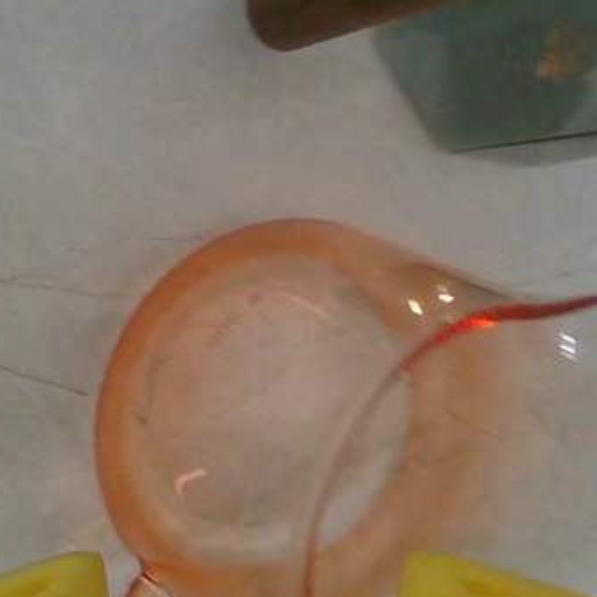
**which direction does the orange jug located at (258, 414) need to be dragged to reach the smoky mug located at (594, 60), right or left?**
right

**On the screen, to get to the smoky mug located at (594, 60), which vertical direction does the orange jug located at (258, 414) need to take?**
up

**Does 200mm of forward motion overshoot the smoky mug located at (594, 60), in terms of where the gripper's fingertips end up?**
yes

